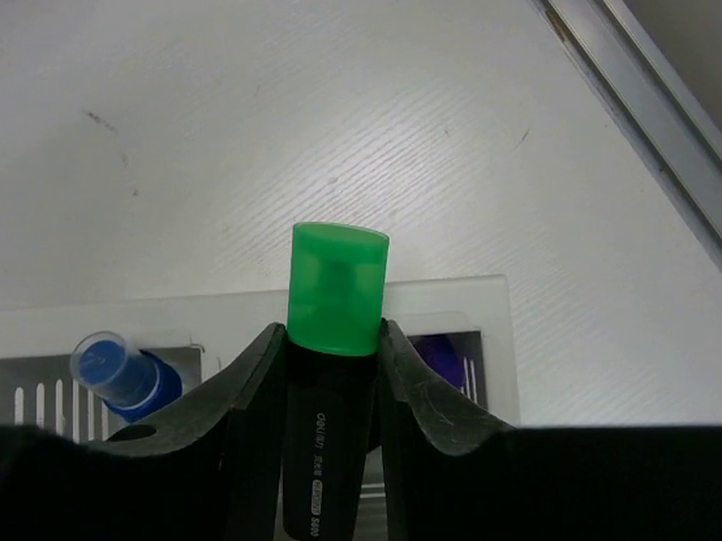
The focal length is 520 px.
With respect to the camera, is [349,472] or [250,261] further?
[250,261]

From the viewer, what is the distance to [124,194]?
30.2 centimetres

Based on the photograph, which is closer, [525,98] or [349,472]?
[349,472]

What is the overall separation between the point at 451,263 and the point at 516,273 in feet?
0.125

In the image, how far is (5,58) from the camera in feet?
1.012

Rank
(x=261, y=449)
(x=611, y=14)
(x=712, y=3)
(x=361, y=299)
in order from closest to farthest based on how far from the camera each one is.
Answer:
(x=261, y=449), (x=361, y=299), (x=712, y=3), (x=611, y=14)

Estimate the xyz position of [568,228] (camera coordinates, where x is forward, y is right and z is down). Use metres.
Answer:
(0.301, 0.121, -0.024)

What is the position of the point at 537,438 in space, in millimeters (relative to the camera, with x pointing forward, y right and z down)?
(33, 11, 11)

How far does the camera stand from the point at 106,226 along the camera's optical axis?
0.987 ft

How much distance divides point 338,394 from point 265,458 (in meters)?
0.045

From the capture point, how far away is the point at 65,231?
0.986 ft

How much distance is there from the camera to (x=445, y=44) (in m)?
0.310

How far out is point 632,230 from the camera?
301mm

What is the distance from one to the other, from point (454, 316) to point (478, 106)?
182 millimetres

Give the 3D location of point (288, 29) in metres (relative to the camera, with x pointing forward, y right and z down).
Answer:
(0.310, -0.044, -0.147)

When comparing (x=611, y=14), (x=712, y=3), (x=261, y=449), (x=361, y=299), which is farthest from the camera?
(x=611, y=14)

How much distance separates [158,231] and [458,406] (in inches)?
10.14

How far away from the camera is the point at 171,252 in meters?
0.299

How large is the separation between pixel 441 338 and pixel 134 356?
0.347ft

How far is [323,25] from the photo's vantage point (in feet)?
1.019

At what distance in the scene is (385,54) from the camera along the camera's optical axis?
30.9cm

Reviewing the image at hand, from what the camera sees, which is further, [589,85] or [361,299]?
[589,85]

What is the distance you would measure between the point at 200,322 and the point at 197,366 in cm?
1.6
